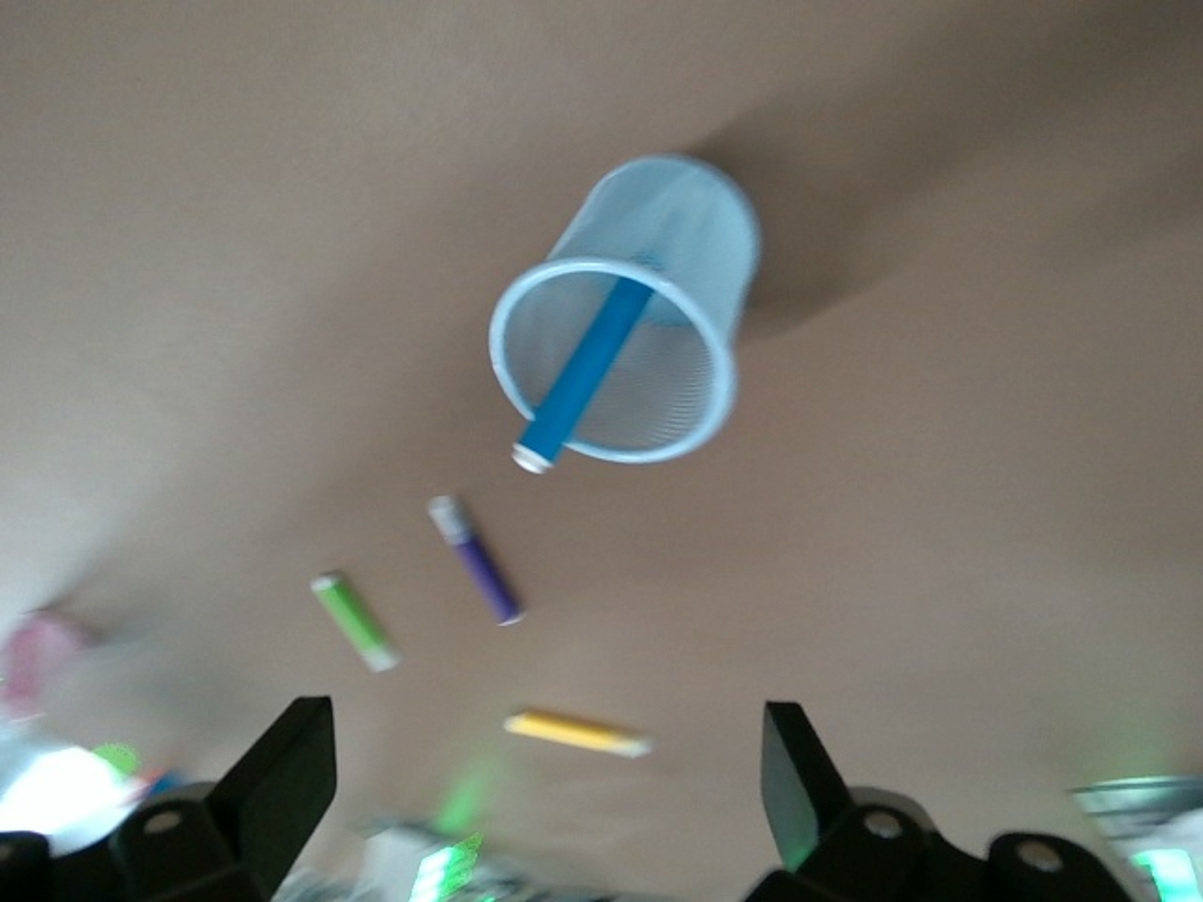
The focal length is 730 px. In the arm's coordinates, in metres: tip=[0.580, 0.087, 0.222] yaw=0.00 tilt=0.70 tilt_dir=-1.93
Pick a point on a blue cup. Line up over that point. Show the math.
Blue cup: pixel (628, 316)
Spot straight below the gripper: (721, 247)
Gap right in the picture: about -0.026 m
Gap up in the picture: about -0.001 m
Picture right, in the arm's axes = (cos(yaw), sin(yaw)) = (cos(0.00), sin(0.00)) = (1.000, 0.000)
Picture up, in the arm's axes = (-sin(yaw), cos(yaw)) = (0.000, 1.000)
Move = gap right * picture right + gap up * picture up = -0.026 * (1.000, 0.000) + (-0.001) * (0.000, 1.000) = (-0.026, -0.001) m
Goal = tip + move = (0.580, 0.087) + (-0.026, -0.001) = (0.554, 0.086) m
Distance to move = sqrt((-0.026)^2 + (-0.001)^2) = 0.026 m
Lined up before moving (within 0.02 m)? 0.026 >= 0.02, so no
